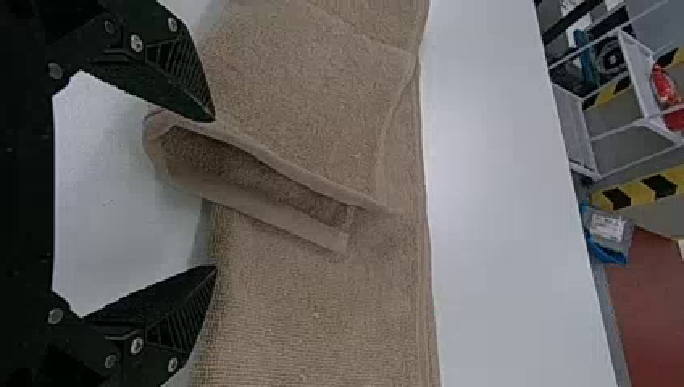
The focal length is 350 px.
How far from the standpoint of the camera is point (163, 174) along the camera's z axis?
0.208m

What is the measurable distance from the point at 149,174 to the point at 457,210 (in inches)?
9.85

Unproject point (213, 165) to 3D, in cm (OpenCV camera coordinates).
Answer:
(-8.6, -1.7, 22.5)

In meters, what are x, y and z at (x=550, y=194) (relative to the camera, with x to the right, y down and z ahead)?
(0.231, 0.003, 0.395)

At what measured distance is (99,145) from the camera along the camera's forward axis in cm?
20.9

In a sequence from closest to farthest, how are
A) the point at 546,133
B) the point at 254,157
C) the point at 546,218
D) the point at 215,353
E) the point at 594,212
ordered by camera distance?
the point at 215,353 < the point at 254,157 < the point at 546,218 < the point at 546,133 < the point at 594,212

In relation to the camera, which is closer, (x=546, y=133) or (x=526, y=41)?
(x=546, y=133)

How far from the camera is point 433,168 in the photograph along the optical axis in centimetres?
32.8

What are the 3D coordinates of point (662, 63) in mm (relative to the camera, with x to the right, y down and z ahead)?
(1647, -672, 1819)

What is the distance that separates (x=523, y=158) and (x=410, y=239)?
20.9 cm

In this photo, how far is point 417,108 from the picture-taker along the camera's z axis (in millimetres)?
328

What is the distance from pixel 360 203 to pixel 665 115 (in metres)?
1.903

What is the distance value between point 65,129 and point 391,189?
0.713ft

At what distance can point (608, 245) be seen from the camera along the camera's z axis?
169.2 centimetres

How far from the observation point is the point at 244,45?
257 millimetres

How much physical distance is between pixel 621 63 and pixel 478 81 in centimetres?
227.9

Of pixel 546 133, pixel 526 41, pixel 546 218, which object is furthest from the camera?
pixel 526 41

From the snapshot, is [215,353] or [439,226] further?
[439,226]

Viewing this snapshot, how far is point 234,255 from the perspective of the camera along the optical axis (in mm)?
214

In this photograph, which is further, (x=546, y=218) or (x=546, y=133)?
(x=546, y=133)

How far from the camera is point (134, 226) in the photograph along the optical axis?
203 mm

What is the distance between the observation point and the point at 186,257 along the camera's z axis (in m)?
0.209

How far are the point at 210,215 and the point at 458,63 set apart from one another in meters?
0.330
